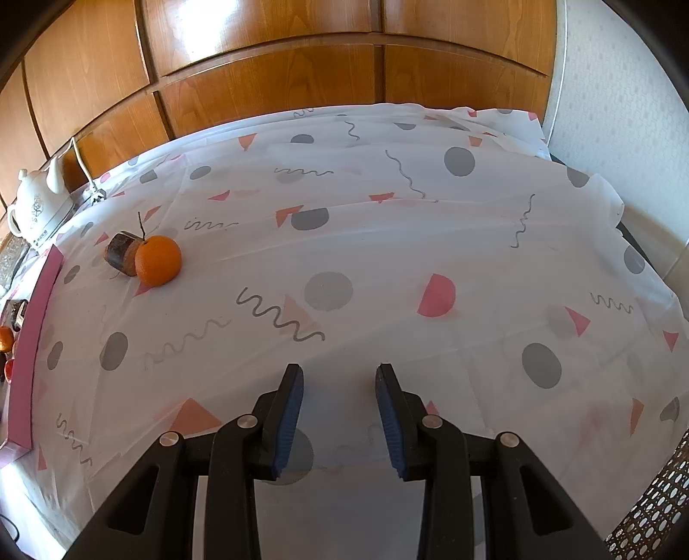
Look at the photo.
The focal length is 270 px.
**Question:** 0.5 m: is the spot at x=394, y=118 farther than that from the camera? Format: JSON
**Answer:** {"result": false}

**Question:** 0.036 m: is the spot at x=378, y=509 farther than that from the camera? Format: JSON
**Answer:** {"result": true}

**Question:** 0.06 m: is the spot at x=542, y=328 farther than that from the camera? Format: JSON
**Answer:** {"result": true}

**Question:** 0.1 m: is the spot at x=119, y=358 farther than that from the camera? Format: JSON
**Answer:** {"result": true}

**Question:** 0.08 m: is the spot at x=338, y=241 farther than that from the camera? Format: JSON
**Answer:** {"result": true}

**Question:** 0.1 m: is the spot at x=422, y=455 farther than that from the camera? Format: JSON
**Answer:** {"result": false}

